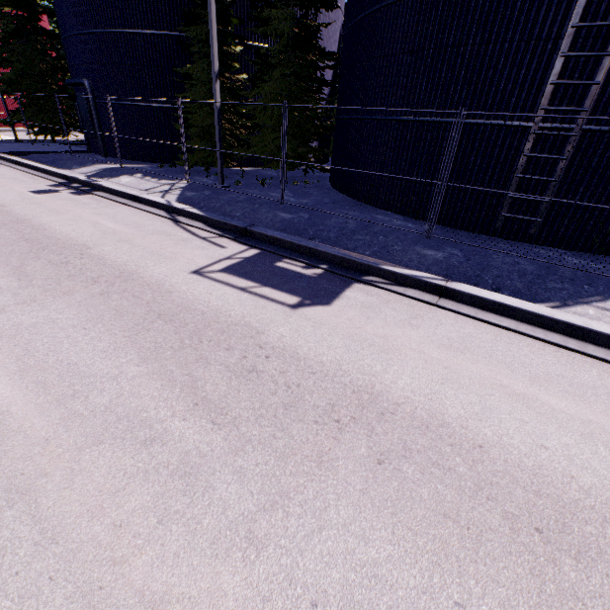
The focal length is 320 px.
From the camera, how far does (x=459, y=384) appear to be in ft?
13.1

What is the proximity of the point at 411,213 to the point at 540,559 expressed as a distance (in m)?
10.1

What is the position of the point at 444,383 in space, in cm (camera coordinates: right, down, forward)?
(175, 98, 400)

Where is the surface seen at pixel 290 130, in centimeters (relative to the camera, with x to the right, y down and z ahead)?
(-71, -812, 1469)

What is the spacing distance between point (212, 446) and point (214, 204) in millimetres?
9930

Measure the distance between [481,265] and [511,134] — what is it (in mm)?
3948

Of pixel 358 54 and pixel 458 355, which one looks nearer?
pixel 458 355

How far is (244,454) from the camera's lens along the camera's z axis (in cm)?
296

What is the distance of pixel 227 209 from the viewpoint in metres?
10.8

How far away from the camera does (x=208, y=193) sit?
12.4 metres

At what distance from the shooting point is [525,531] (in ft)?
8.38

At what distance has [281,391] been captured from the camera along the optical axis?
368 cm

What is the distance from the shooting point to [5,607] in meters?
1.95

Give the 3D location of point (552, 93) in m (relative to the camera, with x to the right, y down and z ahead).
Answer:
(6.02, -5.16, 7.72)

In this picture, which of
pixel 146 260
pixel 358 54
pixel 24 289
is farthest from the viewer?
pixel 358 54

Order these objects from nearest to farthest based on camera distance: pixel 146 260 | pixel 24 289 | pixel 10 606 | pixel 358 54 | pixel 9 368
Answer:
pixel 10 606 → pixel 9 368 → pixel 24 289 → pixel 146 260 → pixel 358 54

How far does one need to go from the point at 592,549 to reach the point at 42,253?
9.22 meters

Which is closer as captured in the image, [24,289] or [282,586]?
[282,586]

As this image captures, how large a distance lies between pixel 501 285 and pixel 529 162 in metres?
4.11

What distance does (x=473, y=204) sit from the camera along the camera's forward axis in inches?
375

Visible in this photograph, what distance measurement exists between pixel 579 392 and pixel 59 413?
599cm

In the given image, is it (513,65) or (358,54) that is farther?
(358,54)

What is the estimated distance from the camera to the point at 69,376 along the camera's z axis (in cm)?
364
